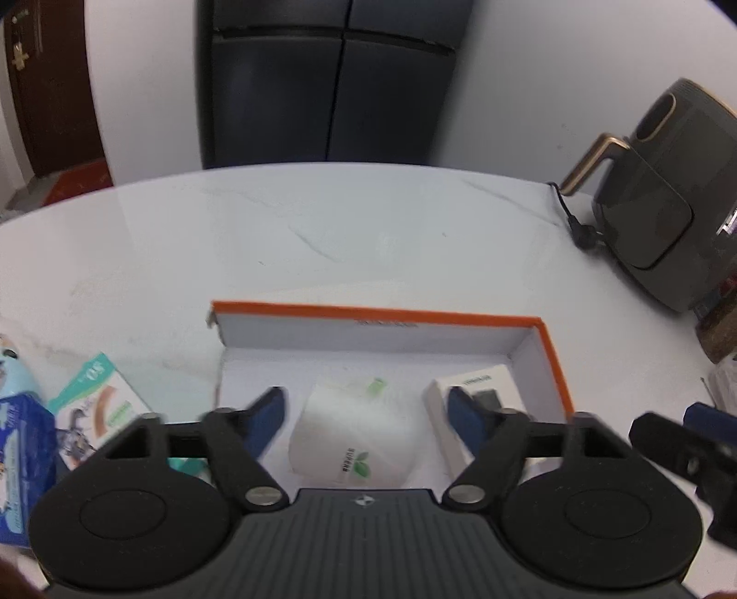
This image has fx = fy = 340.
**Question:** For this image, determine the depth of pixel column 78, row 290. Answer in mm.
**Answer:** 229 millimeters

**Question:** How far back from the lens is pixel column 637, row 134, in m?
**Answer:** 0.310 meters

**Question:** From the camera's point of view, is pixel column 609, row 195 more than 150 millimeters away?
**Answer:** yes

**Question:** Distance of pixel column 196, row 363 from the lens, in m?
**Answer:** 0.217 meters

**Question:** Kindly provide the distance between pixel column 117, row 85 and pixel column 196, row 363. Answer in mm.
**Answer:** 1041 millimeters

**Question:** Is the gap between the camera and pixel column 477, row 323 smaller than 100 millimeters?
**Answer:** no

